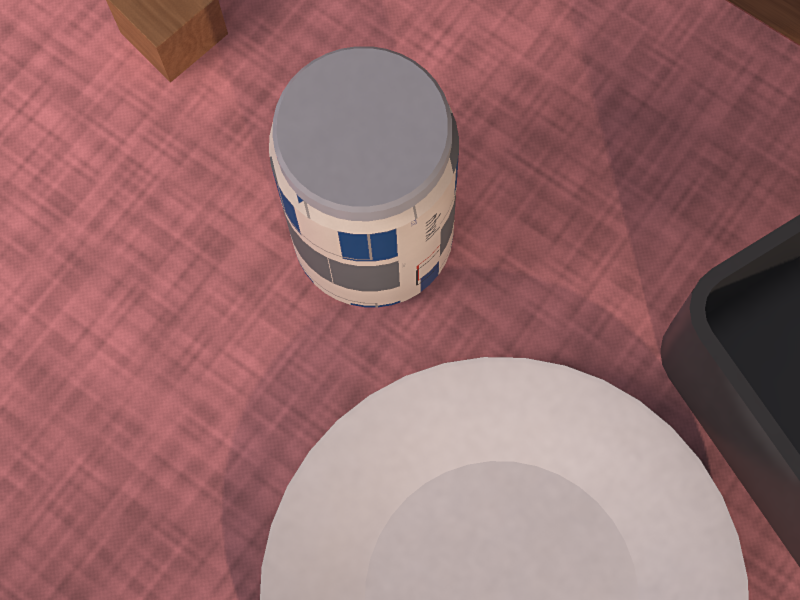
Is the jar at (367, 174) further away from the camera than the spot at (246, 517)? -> nope
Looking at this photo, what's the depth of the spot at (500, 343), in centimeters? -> 71.3 centimetres
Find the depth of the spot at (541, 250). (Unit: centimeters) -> 72.7 centimetres
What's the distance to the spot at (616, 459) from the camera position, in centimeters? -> 68.4 centimetres
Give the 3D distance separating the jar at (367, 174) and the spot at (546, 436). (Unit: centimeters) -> 18.2 centimetres
